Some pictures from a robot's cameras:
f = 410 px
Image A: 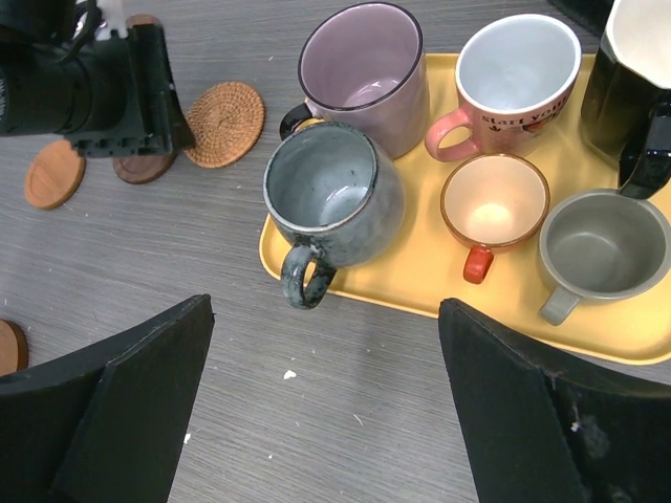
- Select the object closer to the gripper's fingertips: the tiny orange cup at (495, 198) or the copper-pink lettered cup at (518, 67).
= tiny orange cup
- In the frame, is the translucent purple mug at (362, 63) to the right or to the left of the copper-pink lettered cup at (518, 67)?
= left
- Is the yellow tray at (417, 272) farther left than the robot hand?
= no
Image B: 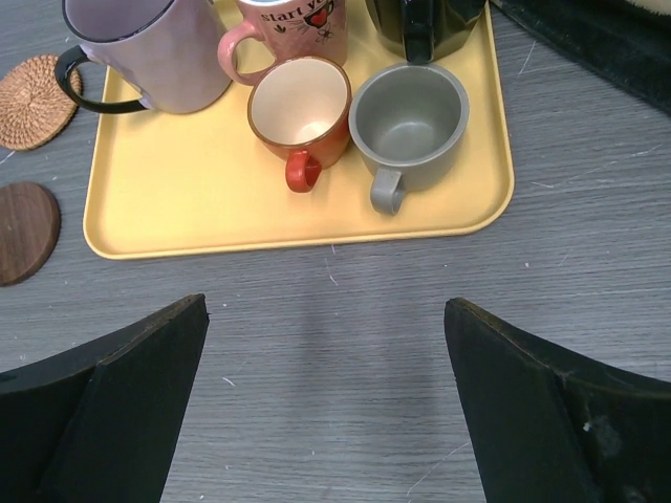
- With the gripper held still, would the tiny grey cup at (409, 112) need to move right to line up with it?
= no
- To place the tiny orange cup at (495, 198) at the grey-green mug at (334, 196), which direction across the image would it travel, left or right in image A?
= left
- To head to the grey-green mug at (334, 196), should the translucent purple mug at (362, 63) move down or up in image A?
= down
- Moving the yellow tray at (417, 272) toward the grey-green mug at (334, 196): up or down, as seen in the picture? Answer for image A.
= up
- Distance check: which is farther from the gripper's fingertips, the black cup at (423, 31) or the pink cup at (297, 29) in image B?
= pink cup
